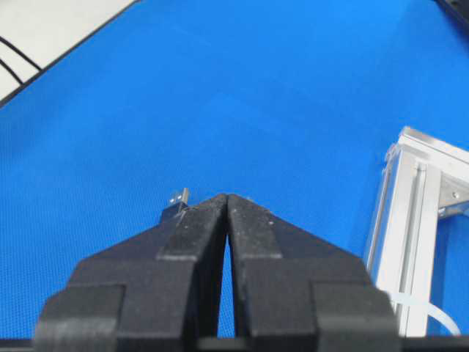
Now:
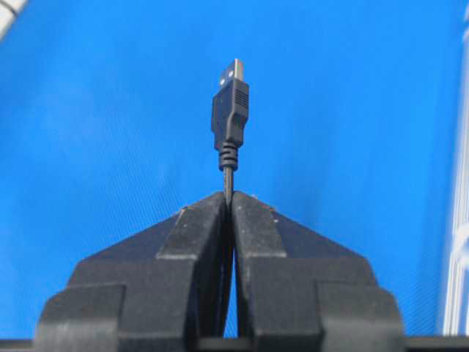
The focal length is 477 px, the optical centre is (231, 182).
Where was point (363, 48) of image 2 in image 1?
[302, 166]
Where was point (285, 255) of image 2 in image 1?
on the gripper
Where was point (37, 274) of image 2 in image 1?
out of view
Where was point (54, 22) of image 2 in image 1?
[53, 96]
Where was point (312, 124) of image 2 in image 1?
hidden
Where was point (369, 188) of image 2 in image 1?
hidden
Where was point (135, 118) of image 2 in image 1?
[105, 184]
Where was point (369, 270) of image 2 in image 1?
on the gripper
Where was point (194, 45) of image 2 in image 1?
[166, 136]
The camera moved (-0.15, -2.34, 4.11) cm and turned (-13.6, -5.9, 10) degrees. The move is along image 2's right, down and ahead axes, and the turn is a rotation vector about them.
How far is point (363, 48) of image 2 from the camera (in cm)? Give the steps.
Match in image 1: (302, 166)
Lens distortion: small
With the camera's turn undone = (302, 166) rotated by (13.6, 5.9, -10) degrees = (343, 31)
Shift in x = 343 - 363 = -20 px
Pixels from centre = 343 - 231 = 112 px
Depth = (focal length · move right - pixels from centre · move ahead) / shift = (477 · (-0.15) - 112 · 4.11) / (-20) = (-71.55 - 460.32) / (-20) = -531.87 / (-20) = 26.6 cm
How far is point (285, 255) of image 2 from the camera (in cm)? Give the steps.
Match in image 1: it moves with the camera, so can't triangulate
Estimated depth ≈ 9.9 cm
